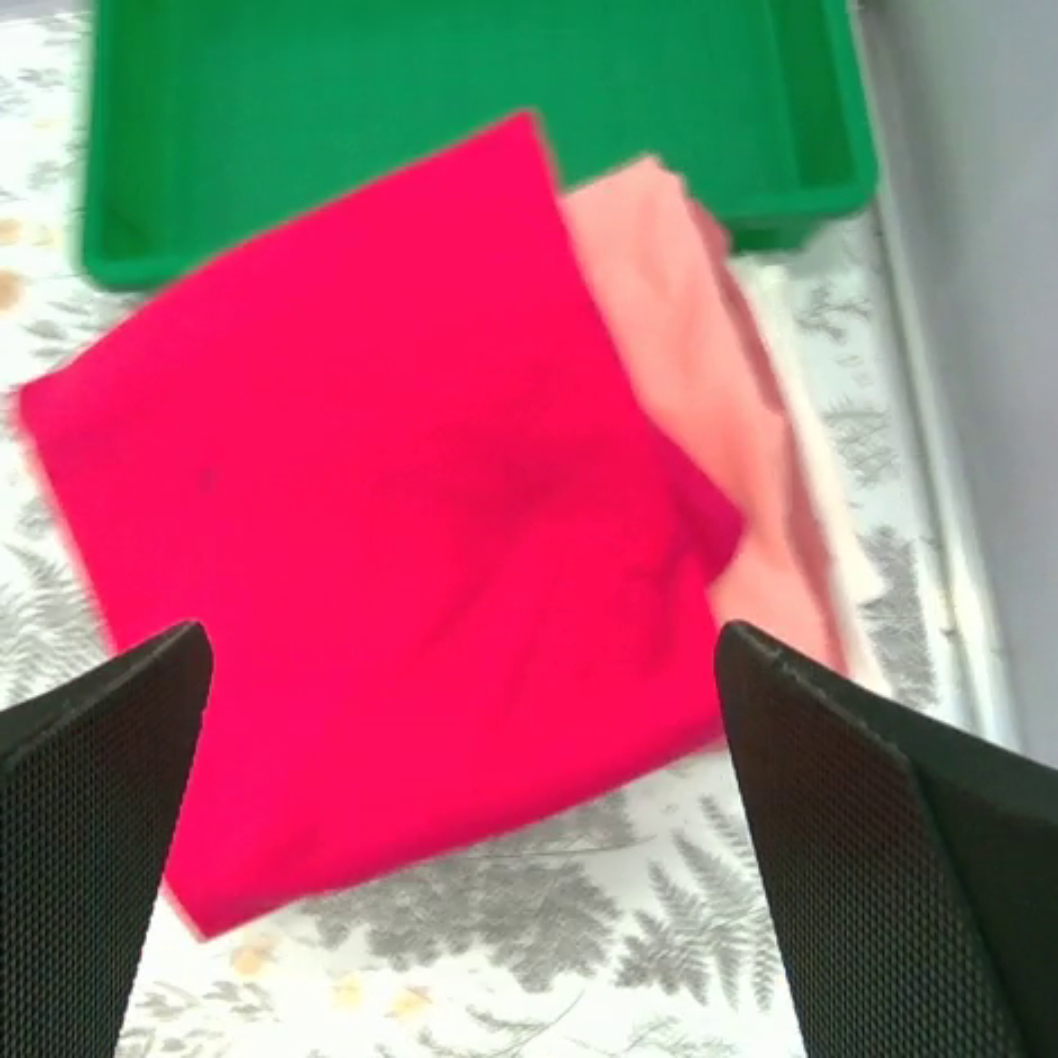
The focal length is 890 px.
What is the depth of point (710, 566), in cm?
29.0
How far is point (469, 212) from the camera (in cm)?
29.6
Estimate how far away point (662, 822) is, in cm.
39.4
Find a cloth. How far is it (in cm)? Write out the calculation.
Position in the image: (386, 467)
Endpoints: (242, 248), (511, 828)
Apparent span = sqrt((511 - 242)^2 + (828 - 248)^2) = 639 px
Real span: about 22.1 cm
Depth = focal length * real span / apparent span = 890 * 22.1 / 639 = 30.8 cm
